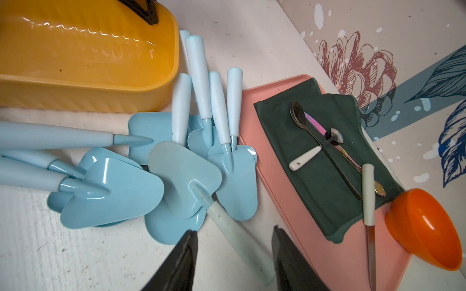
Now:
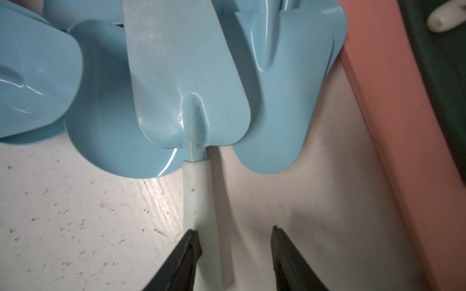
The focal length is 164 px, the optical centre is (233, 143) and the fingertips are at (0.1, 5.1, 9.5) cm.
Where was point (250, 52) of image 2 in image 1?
[223, 168]
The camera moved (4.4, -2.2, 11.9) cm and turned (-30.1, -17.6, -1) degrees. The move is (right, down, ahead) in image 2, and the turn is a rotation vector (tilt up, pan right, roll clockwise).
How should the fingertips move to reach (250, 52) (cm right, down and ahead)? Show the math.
In image 1: (223, 168)
Lens distortion: small, but non-square pixels can throw off triangulation
Depth ≈ 10.0 cm
Right of the camera ≈ 1.0 cm
Down from the camera ≈ -5.2 cm
Offset = (right, down, depth) - fingertips = (1.0, -5.2, 10.0) - (0.1, 5.1, 9.5) = (0.9, -10.3, 0.5) cm
Between the fingers? no
